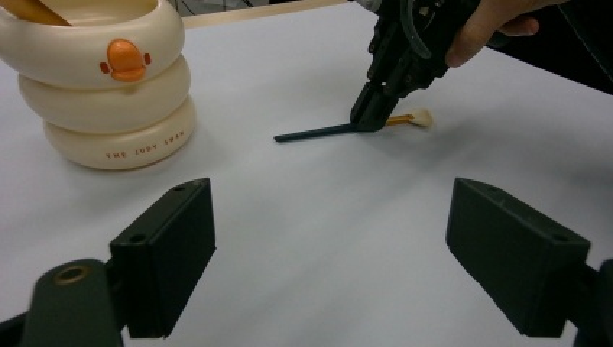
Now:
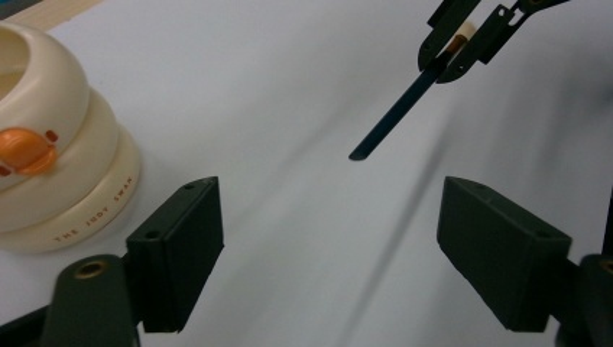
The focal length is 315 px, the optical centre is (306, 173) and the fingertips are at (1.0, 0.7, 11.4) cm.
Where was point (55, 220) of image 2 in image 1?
[112, 140]
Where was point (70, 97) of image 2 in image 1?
[169, 42]
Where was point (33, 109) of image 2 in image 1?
[142, 36]
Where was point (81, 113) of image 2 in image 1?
[170, 59]
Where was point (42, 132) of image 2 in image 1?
[143, 52]
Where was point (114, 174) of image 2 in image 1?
[172, 123]
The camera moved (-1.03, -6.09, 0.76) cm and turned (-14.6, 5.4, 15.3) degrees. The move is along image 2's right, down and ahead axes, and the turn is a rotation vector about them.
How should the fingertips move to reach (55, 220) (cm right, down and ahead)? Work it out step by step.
Same point in image 1: (112, 140)
Lens distortion: small
Without the rotation = (112, 140) rotated by (14.6, -5.4, -15.3) degrees = (46, 115)
Shift in y = 115 - 220 = -105 px
Pixels from centre = 115 - 173 = -58 px
Depth = (focal length * move down - pixels from centre * move ahead) / shift = (315 * (-6.09) - (-58) * 0.76) / (-105) = (-1918.35 - (-44.08)) / (-105) = -1874.27 / (-105) = 17.9 cm
Right of the camera = (x - centre x) * depth / focal length = (55 - 306) * 17.9 / 315 = -14.3 cm
Down from the camera = (y - centre y) * depth / focal length = (220 - 173) * 17.9 / 315 = 2.7 cm
From the fingertips = (right, down, depth) - fingertips = (-14.3, 2.7, 17.9) - (1.0, 0.7, 11.4) = (-15.3, 2.0, 6.5) cm
Would the fingertips close on that exact spot? no
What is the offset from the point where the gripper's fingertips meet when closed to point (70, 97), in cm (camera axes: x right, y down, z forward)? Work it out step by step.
Same point in image 1: (169, 42)
Lens distortion: small
Without the rotation = (169, 42) rotated by (14.6, -5.4, -15.3) degrees = (60, -19)
Shift in y = -19 - 97 = -116 px
Pixels from centre = -19 - 173 = -192 px
Depth = (focal length * move down - pixels from centre * move ahead) / shift = (315 * (-6.09) - (-192) * 0.76) / (-116) = (-1918.35 - (-145.92)) / (-116) = -1772.43 / (-116) = 15.3 cm
Right of the camera ≈ -11.6 cm
Down from the camera ≈ -3.8 cm
From the fingertips = (right, down, depth) - fingertips = (-11.6, -3.8, 15.3) - (1.0, 0.7, 11.4) = (-12.6, -4.5, 3.9) cm
Would the fingertips close on that exact spot? no
